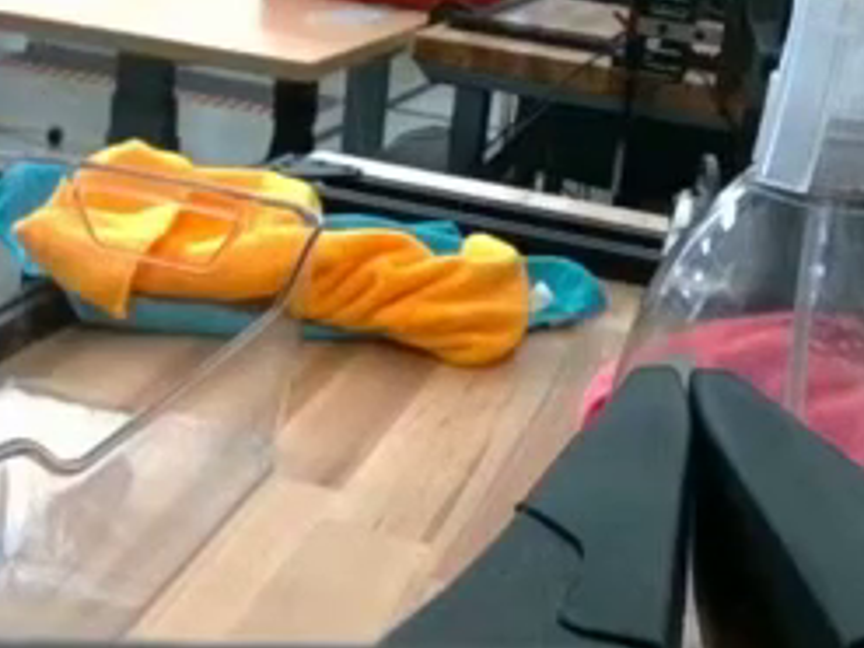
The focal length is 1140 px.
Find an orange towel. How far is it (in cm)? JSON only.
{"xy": [131, 236], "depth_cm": 58.1}
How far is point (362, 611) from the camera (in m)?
0.399
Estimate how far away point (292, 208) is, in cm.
60.9
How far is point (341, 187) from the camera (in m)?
0.839
